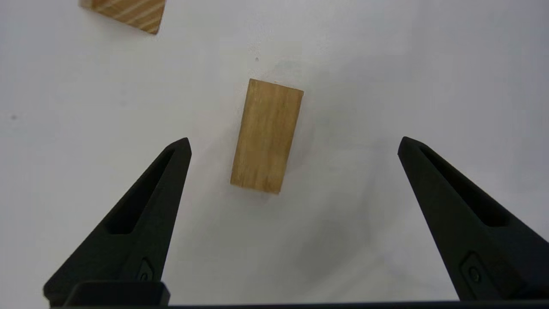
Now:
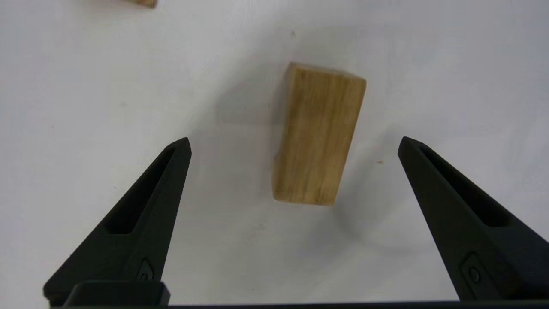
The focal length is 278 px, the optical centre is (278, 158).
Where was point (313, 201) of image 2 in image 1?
[262, 188]
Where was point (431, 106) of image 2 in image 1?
[370, 122]
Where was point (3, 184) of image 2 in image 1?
[18, 164]
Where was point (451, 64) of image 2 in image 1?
[383, 89]
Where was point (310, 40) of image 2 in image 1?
[270, 64]
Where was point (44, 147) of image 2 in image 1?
[57, 135]
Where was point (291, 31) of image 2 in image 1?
[256, 56]
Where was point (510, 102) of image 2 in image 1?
[437, 124]
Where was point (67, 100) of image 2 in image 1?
[81, 98]
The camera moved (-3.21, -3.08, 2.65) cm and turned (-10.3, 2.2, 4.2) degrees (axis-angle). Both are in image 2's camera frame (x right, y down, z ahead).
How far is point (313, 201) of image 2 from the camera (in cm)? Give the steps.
Match in image 1: (262, 188)
Lens distortion: small
Without the rotation = (262, 188) rotated by (10.3, -2.2, -4.2) degrees = (252, 139)
Disparity in y = 139 - 201 = -62 px
Pixels from centre = 139 - 158 = -19 px
Depth = (focal length * move down - pixels from centre * move ahead) / disparity = (278 * (-3.08) - (-19) * 2.65) / (-62) = (-856.24 - (-50.35)) / (-62) = -805.89 / (-62) = 13.0 cm
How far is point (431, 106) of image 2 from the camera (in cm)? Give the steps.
Match in image 1: (370, 122)
Lens distortion: small
Without the rotation = (370, 122) rotated by (10.3, -2.2, -4.2) degrees = (357, 64)
Disparity in x = 357 - 431 = -74 px
Pixels from centre = 357 - 278 = 79 px
Depth = (focal length * move right - pixels from centre * move ahead) / disparity = (278 * (-3.21) - 79 * 2.65) / (-74) = (-892.38 - 209.35) / (-74) = -1101.73 / (-74) = 14.9 cm
